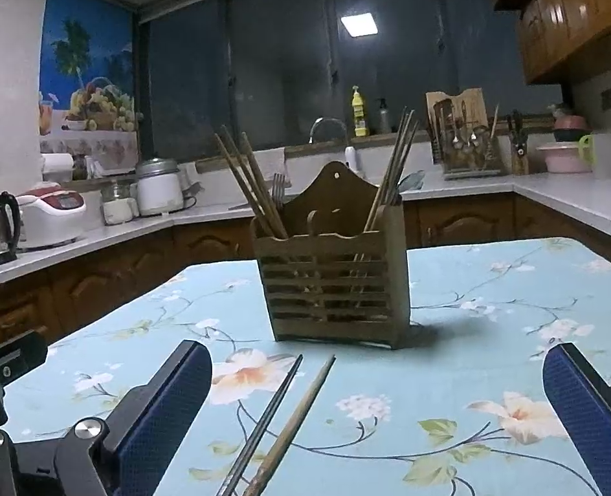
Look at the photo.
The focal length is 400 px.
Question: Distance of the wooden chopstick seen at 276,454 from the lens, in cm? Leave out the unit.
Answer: 24.3

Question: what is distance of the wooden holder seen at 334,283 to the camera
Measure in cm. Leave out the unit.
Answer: 38.6

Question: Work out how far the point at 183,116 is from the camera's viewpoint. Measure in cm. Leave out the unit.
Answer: 241.1

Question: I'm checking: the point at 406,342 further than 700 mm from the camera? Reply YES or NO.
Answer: NO

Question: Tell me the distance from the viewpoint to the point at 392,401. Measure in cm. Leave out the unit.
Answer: 28.5

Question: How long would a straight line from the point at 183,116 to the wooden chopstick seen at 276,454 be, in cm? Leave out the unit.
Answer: 250.3

